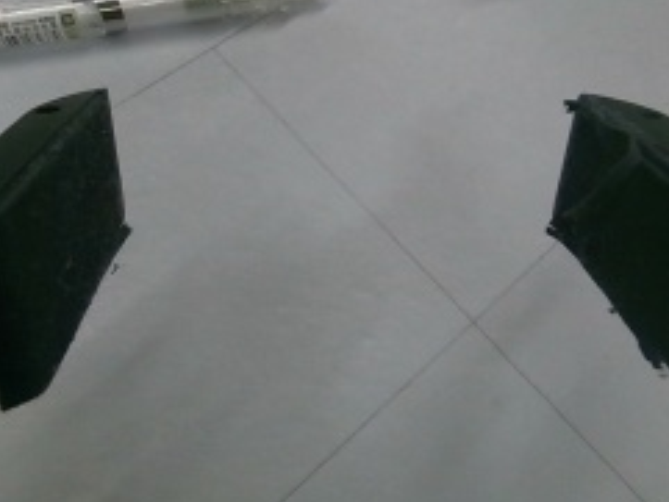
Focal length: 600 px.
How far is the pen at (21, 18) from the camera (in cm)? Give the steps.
Real span ≈ 1.2 cm
Edges: (19, 0), (26, 46)
Span in the image = √((26 - 19)² + (46 - 0)²) = 47 px
Depth = focal length × real span / span in the image = 600 × 1.2 / 47 = 15.3 cm
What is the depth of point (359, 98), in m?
0.15
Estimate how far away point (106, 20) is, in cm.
14.9
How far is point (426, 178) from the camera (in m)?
0.14
